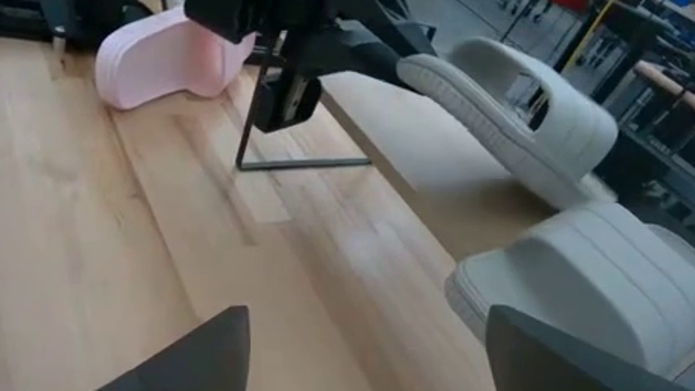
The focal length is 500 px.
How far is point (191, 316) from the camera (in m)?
0.375
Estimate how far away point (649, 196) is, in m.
2.430
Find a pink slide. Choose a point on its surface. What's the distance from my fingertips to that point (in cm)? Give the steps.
Where the fingertips would meet: at (379, 319), depth ≈ 10.9 cm
Pink slide: at (161, 57), depth ≈ 52.6 cm
Ahead = object depth − fingertip depth = 52.6 − 10.9 = 41.7 cm
Right of the fingertips ≈ -19.2 cm
Down from the fingertips ≈ -20.9 cm
Straight-line distance = √(ahead² + right² + down²) = √(41.7² + (-19.2)² + (-20.9)²) = 50.4 cm
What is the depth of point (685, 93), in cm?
219.0
